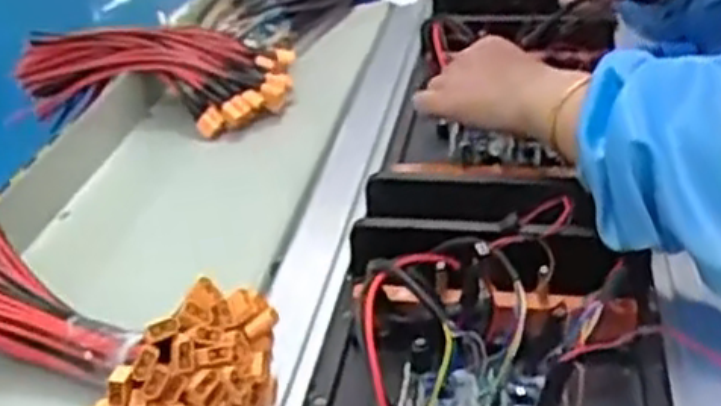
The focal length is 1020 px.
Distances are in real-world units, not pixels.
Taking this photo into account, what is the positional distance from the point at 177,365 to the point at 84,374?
8.4 centimetres

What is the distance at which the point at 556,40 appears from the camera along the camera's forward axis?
870mm

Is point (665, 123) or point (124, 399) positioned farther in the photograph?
point (665, 123)

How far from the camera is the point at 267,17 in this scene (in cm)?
100.3

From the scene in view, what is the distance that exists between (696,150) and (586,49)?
36.5 cm

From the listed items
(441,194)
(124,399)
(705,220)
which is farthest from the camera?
(441,194)

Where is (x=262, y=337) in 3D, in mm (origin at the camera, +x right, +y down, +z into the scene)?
(-51, 70, 534)

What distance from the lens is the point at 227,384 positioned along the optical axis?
0.507 meters

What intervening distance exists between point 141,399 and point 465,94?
0.345 m

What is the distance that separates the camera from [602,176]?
59.9 cm

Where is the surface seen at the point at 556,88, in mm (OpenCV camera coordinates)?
(134, -78, 704)

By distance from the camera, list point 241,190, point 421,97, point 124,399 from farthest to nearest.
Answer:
point 241,190 > point 421,97 > point 124,399

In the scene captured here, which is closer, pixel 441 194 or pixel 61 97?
pixel 441 194

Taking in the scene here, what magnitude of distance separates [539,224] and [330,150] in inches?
11.82

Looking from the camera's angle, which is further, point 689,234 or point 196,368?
point 689,234

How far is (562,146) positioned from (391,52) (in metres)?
0.415

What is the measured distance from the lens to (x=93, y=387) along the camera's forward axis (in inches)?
21.64

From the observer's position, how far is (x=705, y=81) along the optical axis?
1.929 feet

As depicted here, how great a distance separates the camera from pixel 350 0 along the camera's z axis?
1.183 metres

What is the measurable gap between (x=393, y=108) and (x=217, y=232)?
0.196 meters

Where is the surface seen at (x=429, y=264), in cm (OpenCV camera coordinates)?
(4.0, 3.6, 60.1)

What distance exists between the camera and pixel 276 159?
89.4 centimetres

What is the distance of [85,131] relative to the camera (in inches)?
32.02
